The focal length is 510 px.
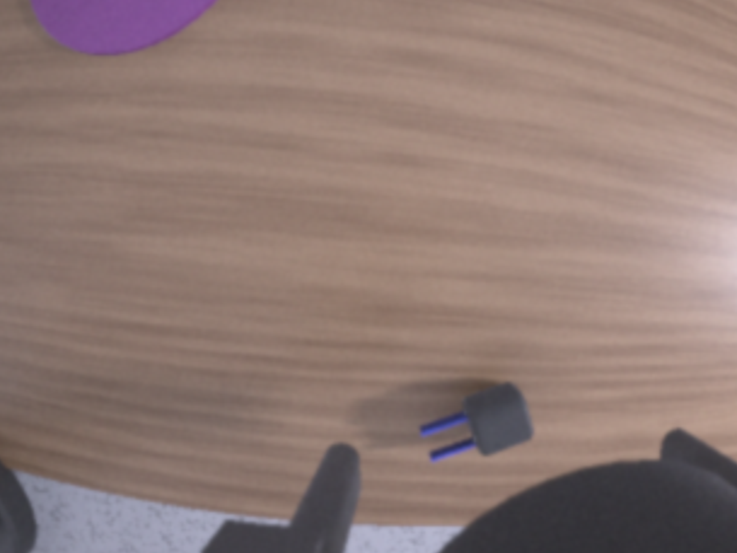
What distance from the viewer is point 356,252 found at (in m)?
0.189

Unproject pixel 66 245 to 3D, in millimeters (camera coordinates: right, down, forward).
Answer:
(-125, -12, 185)

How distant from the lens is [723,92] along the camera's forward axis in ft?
0.591

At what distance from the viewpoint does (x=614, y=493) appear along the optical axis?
56 millimetres

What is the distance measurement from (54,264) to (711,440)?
0.322 meters

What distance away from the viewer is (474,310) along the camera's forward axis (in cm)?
19.4

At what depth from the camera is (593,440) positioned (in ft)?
0.678

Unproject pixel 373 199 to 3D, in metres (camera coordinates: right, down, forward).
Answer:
(0.002, -0.028, 0.185)

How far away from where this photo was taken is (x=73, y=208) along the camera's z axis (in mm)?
182

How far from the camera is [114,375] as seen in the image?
0.195 m

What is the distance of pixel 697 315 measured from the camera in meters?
0.198
